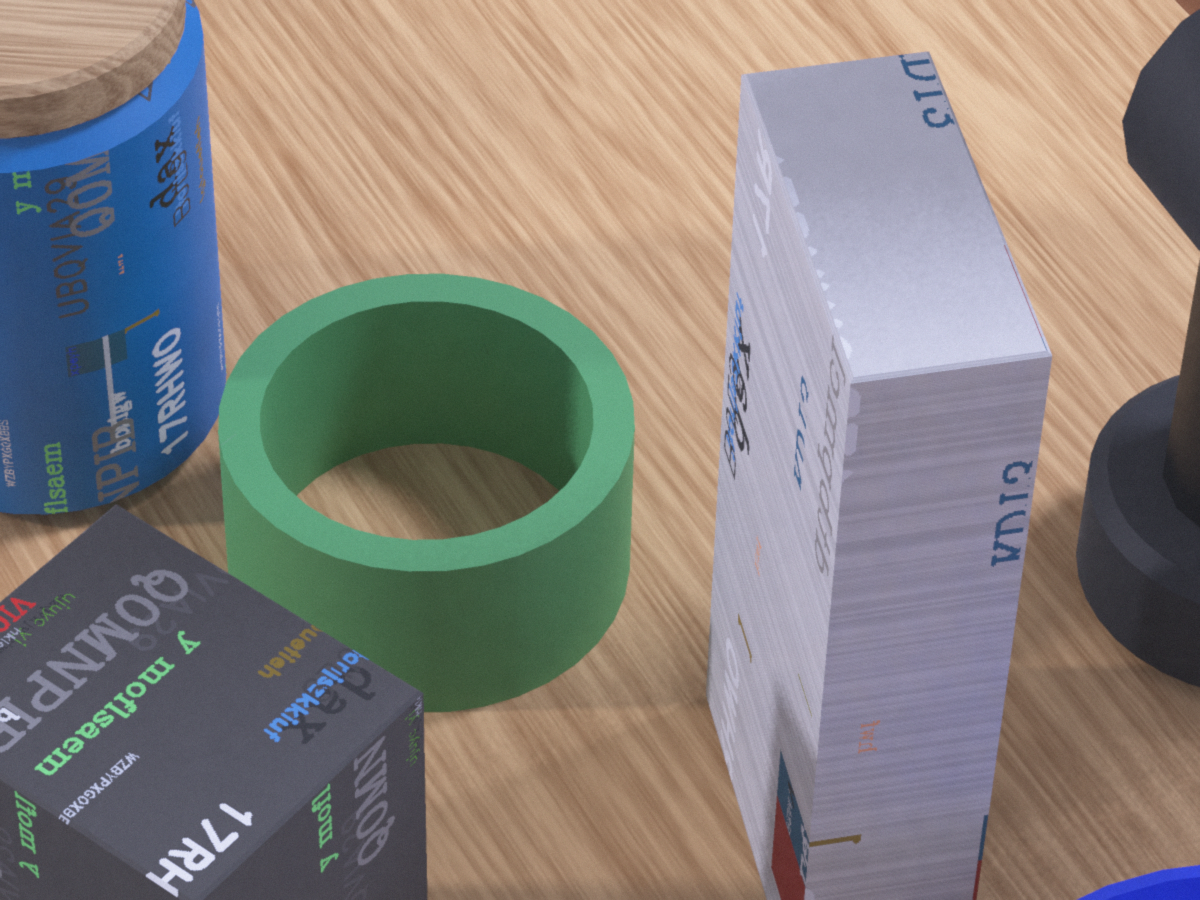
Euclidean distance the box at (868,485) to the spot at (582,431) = 19.6 cm
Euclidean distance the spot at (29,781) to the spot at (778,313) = 17.0 cm
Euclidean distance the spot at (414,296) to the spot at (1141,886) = 23.2 cm
